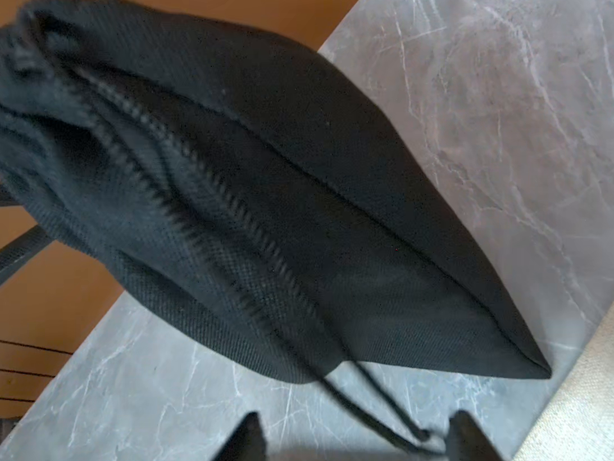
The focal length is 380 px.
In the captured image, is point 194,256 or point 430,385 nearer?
point 194,256

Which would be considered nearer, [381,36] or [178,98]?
[178,98]

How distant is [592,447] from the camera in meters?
0.151

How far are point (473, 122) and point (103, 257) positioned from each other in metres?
0.237

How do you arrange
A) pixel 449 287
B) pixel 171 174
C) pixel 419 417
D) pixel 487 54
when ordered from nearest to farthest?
pixel 171 174 < pixel 449 287 < pixel 419 417 < pixel 487 54

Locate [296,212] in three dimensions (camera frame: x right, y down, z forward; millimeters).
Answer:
(-2, -4, 99)

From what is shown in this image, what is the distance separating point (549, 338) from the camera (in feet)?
0.586

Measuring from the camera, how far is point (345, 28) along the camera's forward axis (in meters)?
0.391

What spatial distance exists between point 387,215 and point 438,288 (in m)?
0.038

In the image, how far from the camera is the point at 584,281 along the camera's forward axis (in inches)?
6.99

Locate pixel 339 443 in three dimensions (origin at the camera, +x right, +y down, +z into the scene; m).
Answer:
(0.020, 0.117, 0.227)

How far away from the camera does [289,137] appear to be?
0.095 metres

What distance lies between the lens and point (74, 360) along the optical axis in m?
0.435

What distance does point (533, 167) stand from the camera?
215mm

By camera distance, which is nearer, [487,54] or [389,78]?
[487,54]

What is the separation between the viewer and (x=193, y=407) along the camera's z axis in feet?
1.010

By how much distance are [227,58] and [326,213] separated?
4.3cm

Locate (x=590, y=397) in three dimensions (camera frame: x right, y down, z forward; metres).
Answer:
(0.128, 0.070, 0.157)

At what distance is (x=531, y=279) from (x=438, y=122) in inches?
5.13

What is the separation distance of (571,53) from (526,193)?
0.333 feet

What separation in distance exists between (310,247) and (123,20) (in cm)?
6.4

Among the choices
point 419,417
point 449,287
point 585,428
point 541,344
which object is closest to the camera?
point 449,287

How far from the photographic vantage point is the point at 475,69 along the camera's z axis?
0.885 ft
